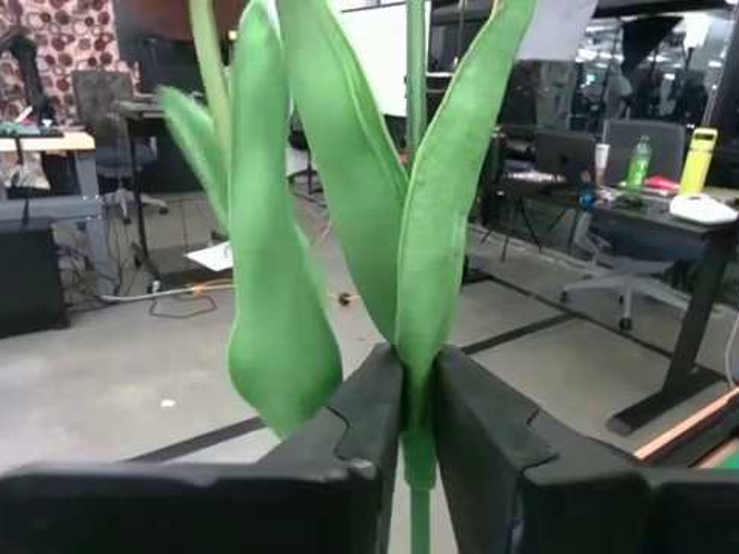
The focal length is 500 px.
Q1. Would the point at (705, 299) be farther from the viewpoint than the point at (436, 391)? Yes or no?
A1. Yes

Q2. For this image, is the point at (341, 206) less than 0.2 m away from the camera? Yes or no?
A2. Yes

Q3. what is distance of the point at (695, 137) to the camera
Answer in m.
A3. 1.88 m

